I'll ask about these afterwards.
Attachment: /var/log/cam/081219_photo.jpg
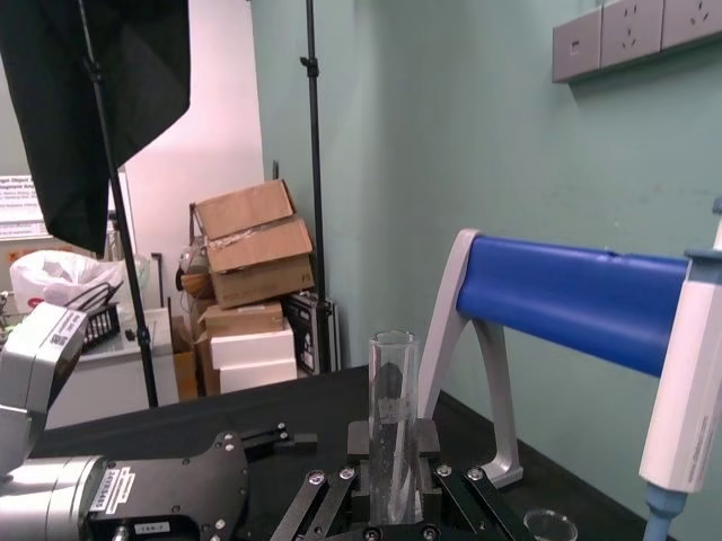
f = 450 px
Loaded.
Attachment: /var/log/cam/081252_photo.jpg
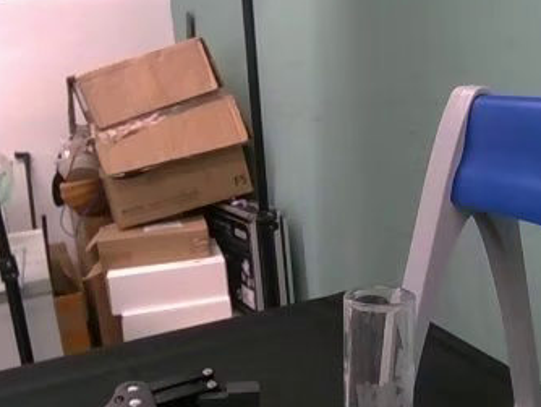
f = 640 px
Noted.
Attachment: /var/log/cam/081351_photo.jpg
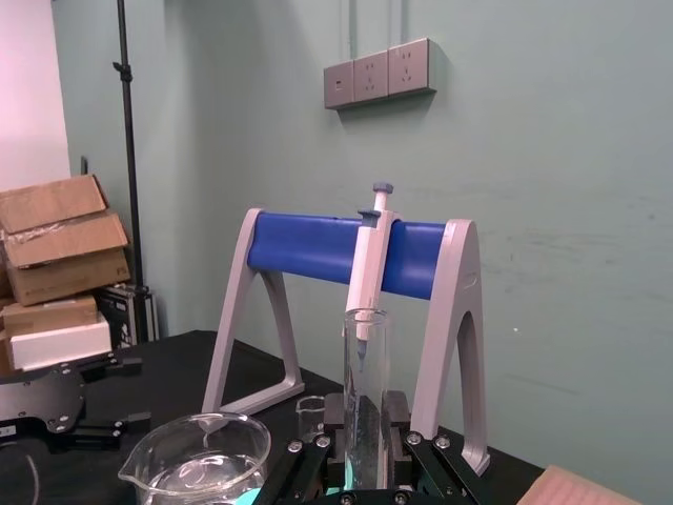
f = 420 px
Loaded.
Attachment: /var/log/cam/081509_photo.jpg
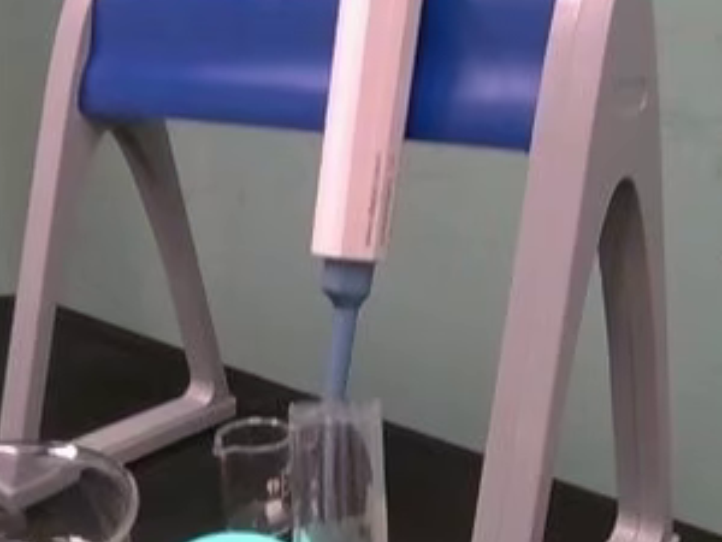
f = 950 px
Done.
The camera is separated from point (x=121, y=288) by 124.6 cm.
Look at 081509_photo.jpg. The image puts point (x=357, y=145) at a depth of 33.6 cm.
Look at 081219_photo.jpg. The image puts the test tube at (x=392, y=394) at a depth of 14.9 cm.
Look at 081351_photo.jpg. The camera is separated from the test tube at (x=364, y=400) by 15.2 cm.
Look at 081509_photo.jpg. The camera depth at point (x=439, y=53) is 35.1 cm.
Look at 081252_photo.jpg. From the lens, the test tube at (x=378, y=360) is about 14.6 cm away.
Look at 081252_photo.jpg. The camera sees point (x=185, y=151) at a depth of 178.7 cm.
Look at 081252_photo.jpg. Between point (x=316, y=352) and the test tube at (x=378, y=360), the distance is 53.8 cm.
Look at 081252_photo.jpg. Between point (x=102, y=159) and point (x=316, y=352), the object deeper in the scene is point (x=102, y=159).
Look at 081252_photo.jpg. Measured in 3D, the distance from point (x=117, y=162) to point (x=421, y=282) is 145.0 cm.
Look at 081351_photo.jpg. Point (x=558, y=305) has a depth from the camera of 67.6 cm.
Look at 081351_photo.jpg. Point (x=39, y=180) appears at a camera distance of 230.2 cm.
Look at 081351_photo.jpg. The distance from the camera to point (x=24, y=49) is 220.1 cm.
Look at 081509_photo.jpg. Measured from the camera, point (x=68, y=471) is 30.0 cm away.
